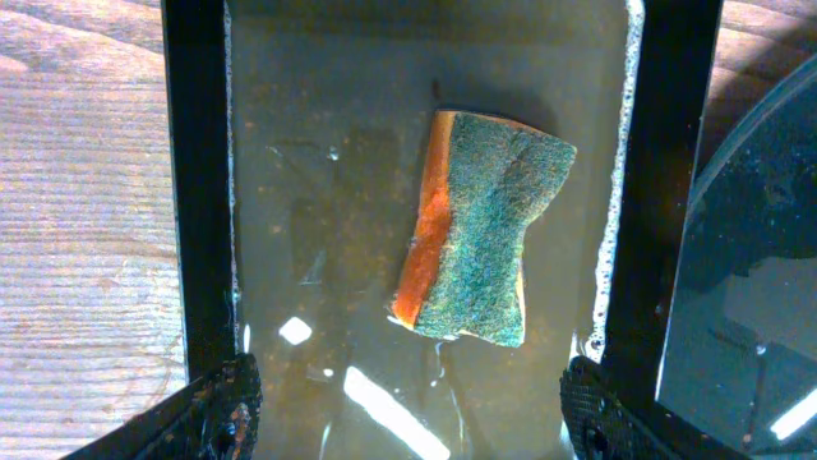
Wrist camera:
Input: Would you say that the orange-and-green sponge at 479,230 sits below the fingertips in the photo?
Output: No
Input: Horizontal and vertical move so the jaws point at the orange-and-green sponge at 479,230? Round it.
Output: Right: 3 cm and up: 0 cm
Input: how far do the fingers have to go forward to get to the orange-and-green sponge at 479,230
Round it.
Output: 7 cm
